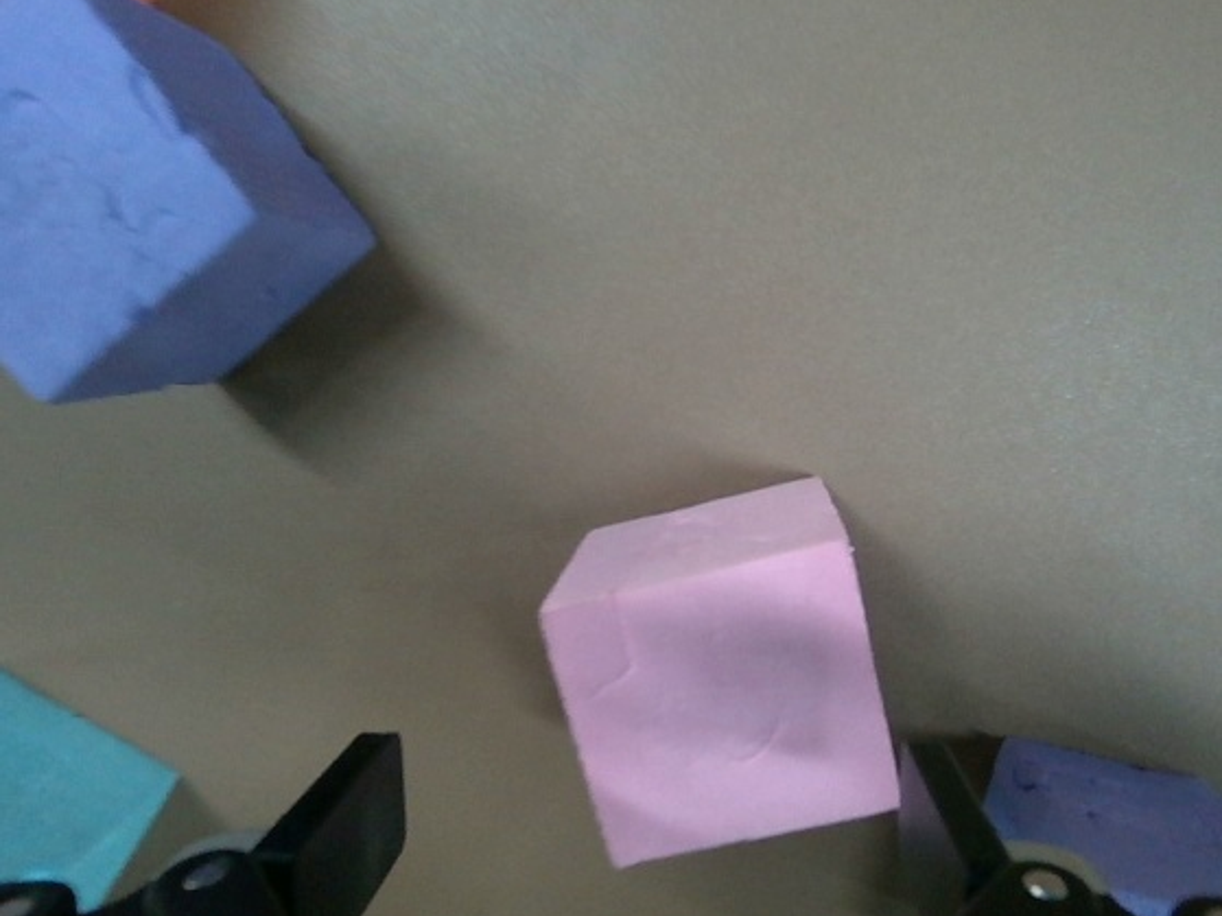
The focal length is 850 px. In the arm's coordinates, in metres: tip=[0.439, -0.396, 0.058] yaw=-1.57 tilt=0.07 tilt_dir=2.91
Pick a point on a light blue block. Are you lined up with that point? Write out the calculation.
Light blue block: pixel (84, 794)
Going straight down, the gripper lands at: (655, 770)
Error right in the image ≈ -0.155 m
Error up in the image ≈ -0.031 m
Image right, in the arm's axes = (cos(yaw), sin(yaw)) = (cos(-1.57), sin(-1.57)) = (0.001, -1.000)
Image up, in the arm's axes = (-sin(yaw), cos(yaw)) = (1.000, 0.001)
Move = error right × image right + error up × image up = -0.155 × (0.001, -1.000) + (-0.031) × (1.000, 0.001) = (-0.031, 0.155) m
New position = tip + move = (0.439, -0.396) + (-0.031, 0.155) = (0.408, -0.241) m
Length of the move = √((-0.031)² + 0.155²) = 0.158 m
Lined up (within 0.02 m)? 0.158 ≥ 0.02, so no
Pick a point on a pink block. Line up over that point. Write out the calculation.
Pink block: pixel (707, 635)
Going straight down, the gripper lands at: (655, 770)
Error right in the image ≈ 0.011 m
Error up in the image ≈ 0.029 m
Image right, in the arm's axes = (cos(yaw), sin(yaw)) = (cos(-1.57), sin(-1.57)) = (0.001, -1.000)
Image up, in the arm's axes = (-sin(yaw), cos(yaw)) = (1.000, 0.001)
Move = error right × image right + error up × image up = 0.011 × (0.001, -1.000) + 0.029 × (1.000, 0.001) = (0.029, -0.011) m
New position = tip + move = (0.439, -0.396) + (0.029, -0.011) = (0.468, -0.407) m
Length of the move = √(0.029² + (-0.011)²) = 0.031 m
Lined up already (within 0.02 m)? 0.031 ≥ 0.02, so no
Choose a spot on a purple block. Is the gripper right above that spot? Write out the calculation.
Purple block: pixel (171, 224)
Going straight down, the gripper lands at: (655, 770)
Error right in the image ≈ -0.087 m
Error up in the image ≈ 0.109 m
Image right, in the arm's axes = (cos(yaw), sin(yaw)) = (cos(-1.57), sin(-1.57)) = (0.001, -1.000)
Image up, in the arm's axes = (-sin(yaw), cos(yaw)) = (1.000, 0.001)
Move = error right × image right + error up × image up = -0.087 × (0.001, -1.000) + 0.109 × (1.000, 0.001) = (0.109, 0.087) m
New position = tip + move = (0.439, -0.396) + (0.109, 0.087) = (0.548, -0.309) m
Length of the move = √(0.109² + 0.087²) = 0.139 m
Lined up (within 0.02 m)? 0.139 ≥ 0.02, so no
